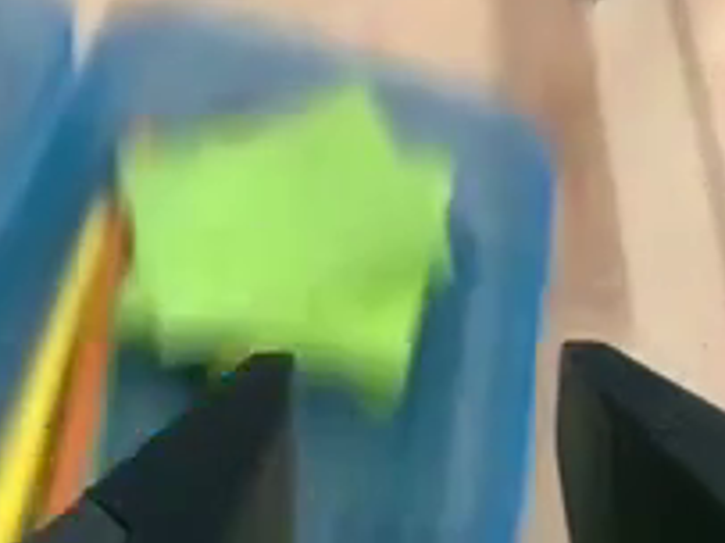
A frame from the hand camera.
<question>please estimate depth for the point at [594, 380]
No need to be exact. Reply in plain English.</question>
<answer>It's 10 centimetres away.</answer>
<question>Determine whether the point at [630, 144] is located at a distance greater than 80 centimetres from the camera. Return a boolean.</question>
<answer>False</answer>
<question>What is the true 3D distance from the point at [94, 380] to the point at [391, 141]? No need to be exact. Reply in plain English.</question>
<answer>About 10 centimetres apart.</answer>
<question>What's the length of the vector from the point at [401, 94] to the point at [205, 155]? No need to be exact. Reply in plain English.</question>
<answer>About 10 centimetres apart.</answer>
